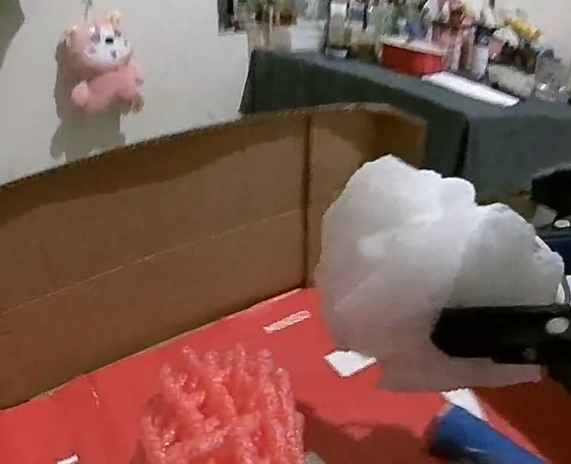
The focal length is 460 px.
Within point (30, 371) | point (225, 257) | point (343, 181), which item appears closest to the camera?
point (30, 371)

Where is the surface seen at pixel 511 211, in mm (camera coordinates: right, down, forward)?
(81, -12, 153)

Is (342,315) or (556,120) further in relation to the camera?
(556,120)

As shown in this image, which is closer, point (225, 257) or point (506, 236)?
point (506, 236)

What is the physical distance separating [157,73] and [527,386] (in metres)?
1.080

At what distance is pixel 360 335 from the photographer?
15.6cm

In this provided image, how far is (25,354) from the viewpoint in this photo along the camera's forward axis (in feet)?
0.759

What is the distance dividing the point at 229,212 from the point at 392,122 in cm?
13.1

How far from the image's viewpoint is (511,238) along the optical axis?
0.475 ft

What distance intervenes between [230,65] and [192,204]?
41.60 inches

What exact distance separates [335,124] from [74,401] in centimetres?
24.1

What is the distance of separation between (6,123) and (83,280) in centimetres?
88.9

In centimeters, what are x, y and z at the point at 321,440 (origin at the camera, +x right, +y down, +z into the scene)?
(2.2, 11.3, 23.5)

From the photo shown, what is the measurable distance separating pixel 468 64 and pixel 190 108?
0.822 meters

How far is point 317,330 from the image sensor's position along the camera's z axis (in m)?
0.315

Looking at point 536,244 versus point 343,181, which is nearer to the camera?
point 536,244

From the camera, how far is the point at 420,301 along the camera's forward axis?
146mm

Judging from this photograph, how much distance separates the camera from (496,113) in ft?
2.760

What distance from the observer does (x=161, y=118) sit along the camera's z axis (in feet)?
3.798

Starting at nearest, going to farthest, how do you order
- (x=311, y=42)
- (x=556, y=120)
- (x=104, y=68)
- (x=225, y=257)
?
(x=225, y=257)
(x=104, y=68)
(x=556, y=120)
(x=311, y=42)

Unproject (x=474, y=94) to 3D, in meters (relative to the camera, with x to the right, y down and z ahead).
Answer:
(0.427, -0.335, 0.964)

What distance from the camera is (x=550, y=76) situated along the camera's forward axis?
1184mm

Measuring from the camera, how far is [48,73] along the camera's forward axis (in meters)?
0.925
